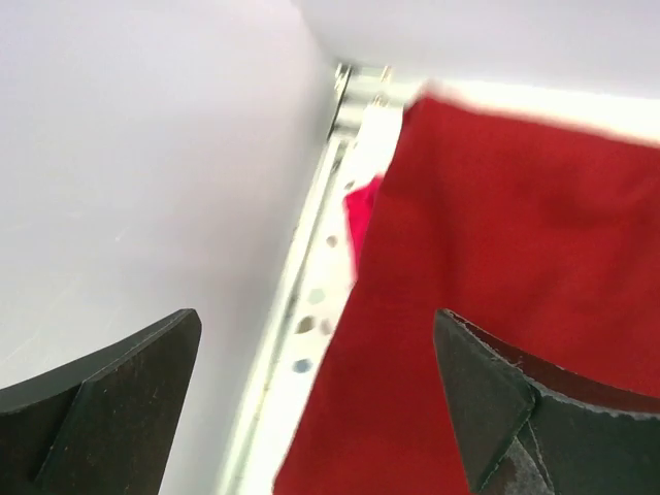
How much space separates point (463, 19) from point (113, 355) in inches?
11.35

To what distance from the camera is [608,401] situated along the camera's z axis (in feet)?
0.213

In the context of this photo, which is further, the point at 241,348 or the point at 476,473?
the point at 241,348

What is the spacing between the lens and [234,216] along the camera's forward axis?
1.009ft

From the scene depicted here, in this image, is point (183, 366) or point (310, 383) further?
point (310, 383)

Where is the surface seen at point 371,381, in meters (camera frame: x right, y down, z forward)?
(0.020, 0.075, 0.232)

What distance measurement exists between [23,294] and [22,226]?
0.108ft

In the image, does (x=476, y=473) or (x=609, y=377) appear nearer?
(x=476, y=473)

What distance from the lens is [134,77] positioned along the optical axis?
0.208 m

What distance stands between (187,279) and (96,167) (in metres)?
0.102

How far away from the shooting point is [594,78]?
0.902 feet

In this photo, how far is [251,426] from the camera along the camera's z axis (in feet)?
1.158

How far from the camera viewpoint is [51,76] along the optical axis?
176mm

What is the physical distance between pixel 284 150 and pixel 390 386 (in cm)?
21.2

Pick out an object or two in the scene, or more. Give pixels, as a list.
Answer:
- dark red t-shirt (516, 258)

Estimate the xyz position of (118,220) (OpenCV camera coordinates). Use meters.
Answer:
(-0.121, -0.017, 0.221)

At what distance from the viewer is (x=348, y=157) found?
1.160 ft

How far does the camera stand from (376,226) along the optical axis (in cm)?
24.1
